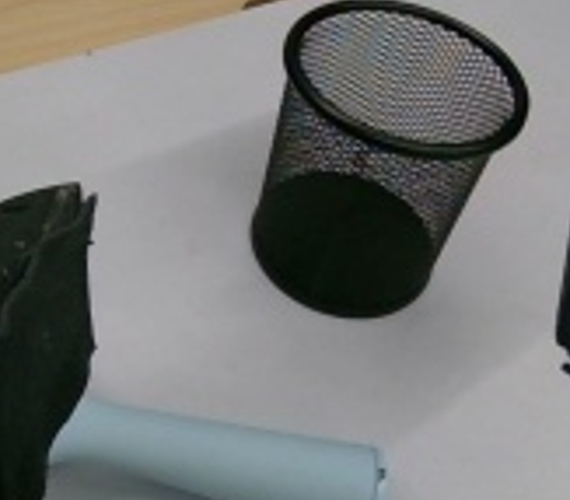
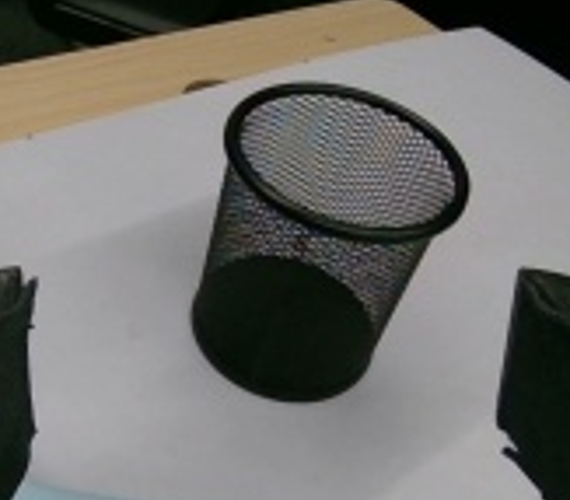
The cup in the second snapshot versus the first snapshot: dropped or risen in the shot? Dropped
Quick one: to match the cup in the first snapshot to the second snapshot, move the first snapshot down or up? Down
